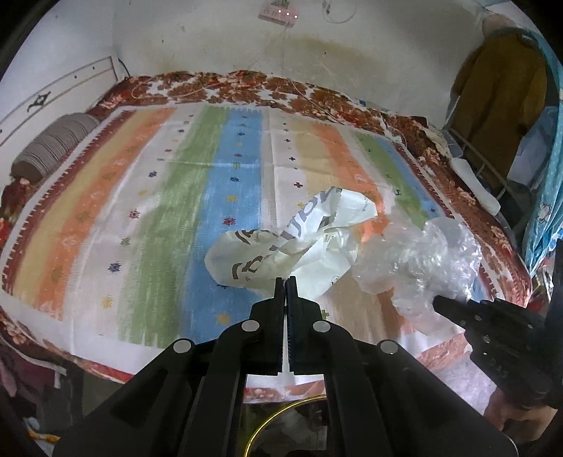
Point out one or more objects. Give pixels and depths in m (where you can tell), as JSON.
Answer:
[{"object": "grey bolster", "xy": [52, 147]}, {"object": "brown garment", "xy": [499, 91]}, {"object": "red floral blanket", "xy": [246, 84], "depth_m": 0.884}, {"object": "crumpled white printed plastic bag", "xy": [281, 246], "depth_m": 0.138}, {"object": "striped colourful sheet", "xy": [176, 197], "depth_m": 0.383}]

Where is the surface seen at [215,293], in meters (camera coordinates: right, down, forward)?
(-0.098, 0.086, 0.289)

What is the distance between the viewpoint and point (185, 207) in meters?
0.373

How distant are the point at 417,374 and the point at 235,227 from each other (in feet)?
1.153

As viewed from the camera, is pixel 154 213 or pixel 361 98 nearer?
pixel 154 213

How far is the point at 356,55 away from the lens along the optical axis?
2.636 ft

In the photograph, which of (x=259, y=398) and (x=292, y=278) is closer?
(x=292, y=278)

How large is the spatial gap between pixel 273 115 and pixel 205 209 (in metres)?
0.534

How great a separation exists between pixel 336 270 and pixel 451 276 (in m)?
0.105

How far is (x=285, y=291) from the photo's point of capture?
4.29 inches

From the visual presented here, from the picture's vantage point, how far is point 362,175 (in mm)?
574

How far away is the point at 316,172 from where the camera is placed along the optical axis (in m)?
0.528

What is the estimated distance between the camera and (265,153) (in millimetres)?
543

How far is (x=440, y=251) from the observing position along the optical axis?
0.490ft

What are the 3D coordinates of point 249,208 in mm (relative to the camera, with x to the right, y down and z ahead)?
(-67, -45, 406)

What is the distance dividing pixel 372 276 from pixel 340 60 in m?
1.165

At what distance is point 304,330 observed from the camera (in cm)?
7.8
